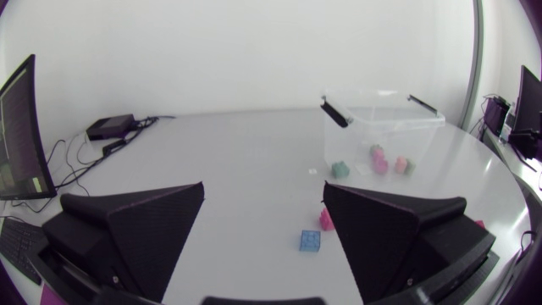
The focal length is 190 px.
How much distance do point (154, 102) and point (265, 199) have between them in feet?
2.10

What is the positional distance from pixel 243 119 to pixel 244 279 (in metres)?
0.56

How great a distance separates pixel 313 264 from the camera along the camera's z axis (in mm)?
247

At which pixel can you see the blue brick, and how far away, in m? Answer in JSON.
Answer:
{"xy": [309, 241], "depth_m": 0.270}

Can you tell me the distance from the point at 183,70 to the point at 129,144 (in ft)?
1.13

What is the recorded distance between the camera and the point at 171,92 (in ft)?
2.31

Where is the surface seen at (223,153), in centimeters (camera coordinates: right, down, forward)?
(-11.1, 4.3, 52.3)

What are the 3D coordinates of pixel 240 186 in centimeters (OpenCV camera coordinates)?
(-4.9, 10.7, 41.1)

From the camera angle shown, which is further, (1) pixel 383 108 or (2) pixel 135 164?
(2) pixel 135 164

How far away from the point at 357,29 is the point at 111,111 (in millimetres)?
1157

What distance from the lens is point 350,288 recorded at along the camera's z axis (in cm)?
19.9

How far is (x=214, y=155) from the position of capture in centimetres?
51.8

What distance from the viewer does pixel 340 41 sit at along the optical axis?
639mm

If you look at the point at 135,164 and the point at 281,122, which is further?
the point at 281,122

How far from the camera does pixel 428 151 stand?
0.48m

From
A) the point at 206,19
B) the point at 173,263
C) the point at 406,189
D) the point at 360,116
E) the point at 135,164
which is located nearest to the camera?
the point at 173,263

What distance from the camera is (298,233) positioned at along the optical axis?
0.995 feet

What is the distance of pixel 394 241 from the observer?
1.78 inches
